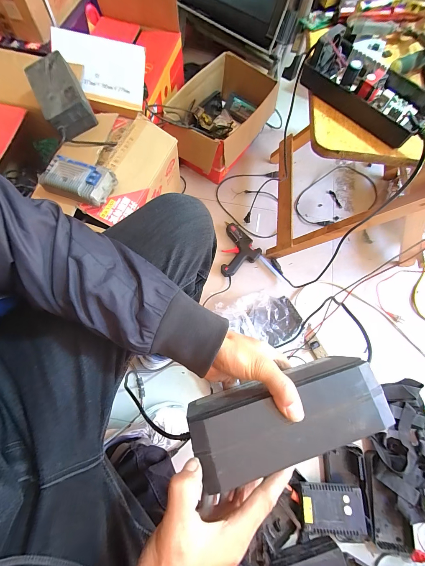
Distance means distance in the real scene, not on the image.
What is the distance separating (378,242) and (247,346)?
2.842 feet

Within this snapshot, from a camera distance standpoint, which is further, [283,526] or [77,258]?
[283,526]

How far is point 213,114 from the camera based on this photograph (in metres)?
1.015

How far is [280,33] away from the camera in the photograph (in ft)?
2.678

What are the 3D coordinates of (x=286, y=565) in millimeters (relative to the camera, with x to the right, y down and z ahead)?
(169, 643, 559)

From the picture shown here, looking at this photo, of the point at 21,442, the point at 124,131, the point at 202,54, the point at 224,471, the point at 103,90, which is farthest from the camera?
the point at 202,54

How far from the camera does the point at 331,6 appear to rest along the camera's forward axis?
0.418m

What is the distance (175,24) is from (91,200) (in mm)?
698

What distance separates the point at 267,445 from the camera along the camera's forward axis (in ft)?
0.806

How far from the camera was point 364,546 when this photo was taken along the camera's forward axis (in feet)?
2.037

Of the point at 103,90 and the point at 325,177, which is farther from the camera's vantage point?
the point at 325,177

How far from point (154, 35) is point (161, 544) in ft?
3.957

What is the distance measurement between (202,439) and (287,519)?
25.79 inches

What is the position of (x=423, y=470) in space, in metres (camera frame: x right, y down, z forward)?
(0.561, 0.501, 0.654)

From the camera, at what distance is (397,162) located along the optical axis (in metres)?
0.344

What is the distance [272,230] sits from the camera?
94.5 centimetres

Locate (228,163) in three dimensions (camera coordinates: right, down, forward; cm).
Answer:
(5.7, -43.6, 89.4)

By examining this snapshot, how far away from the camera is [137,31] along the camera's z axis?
81.5cm

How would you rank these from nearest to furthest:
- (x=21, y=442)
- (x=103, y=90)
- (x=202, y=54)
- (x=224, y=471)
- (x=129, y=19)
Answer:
(x=224, y=471)
(x=21, y=442)
(x=103, y=90)
(x=129, y=19)
(x=202, y=54)

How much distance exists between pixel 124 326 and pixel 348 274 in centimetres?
83.7

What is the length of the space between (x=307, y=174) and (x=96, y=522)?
45.70 inches

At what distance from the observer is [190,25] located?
3.200 ft
